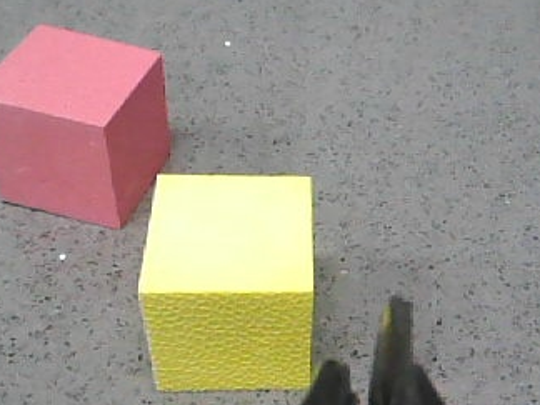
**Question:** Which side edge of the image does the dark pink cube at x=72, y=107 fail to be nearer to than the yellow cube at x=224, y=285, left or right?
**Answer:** right

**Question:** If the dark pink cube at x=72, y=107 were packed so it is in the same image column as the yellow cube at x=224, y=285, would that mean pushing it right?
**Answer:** yes

